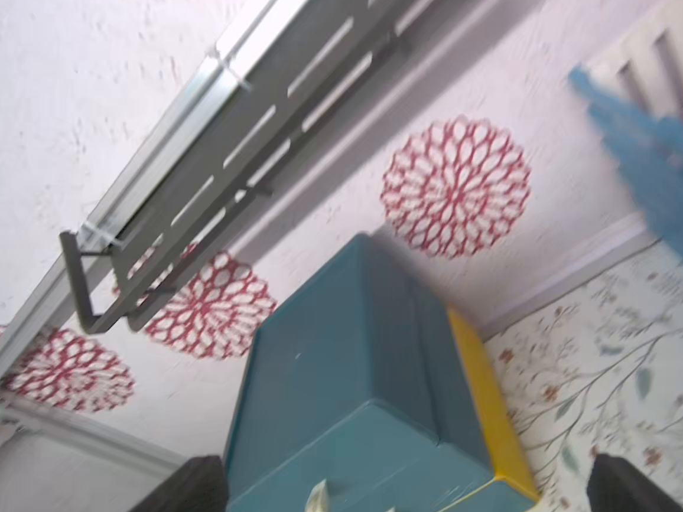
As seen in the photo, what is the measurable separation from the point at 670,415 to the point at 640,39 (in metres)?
0.298

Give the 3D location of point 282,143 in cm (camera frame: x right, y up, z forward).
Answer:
(-4.3, 8.2, 32.0)

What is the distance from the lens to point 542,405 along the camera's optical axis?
1.292ft

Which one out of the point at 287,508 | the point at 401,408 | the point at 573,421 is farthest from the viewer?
the point at 573,421

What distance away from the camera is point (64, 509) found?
0.734 meters

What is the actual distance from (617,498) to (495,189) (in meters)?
0.399

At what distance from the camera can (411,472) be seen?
306 mm

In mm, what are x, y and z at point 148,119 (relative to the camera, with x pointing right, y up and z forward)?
(-187, 127, 432)

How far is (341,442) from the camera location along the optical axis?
291mm

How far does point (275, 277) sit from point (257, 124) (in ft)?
0.758

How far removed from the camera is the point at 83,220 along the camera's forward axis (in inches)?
20.28

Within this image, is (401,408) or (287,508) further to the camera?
(287,508)

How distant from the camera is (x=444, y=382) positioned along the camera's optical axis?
349 mm

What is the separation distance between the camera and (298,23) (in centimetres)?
32.6

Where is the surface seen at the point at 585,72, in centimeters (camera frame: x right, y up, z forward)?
(20.9, 14.7, 31.0)

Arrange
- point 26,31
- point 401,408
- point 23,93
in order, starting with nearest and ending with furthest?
point 401,408 < point 26,31 < point 23,93

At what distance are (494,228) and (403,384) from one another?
0.250 meters

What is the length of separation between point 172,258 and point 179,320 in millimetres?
282

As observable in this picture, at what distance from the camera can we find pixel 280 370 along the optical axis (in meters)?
0.398

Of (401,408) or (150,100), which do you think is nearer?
(401,408)

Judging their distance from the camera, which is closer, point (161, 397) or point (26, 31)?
point (26, 31)

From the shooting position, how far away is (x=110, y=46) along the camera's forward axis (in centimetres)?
39.5

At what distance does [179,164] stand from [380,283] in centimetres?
22.7
